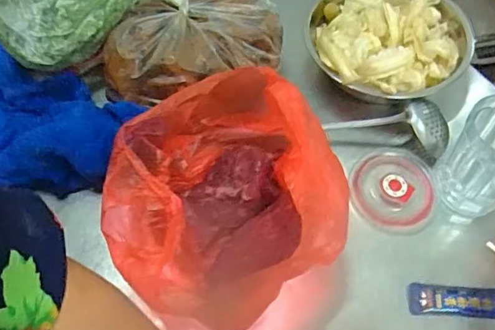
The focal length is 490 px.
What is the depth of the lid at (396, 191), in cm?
56.7
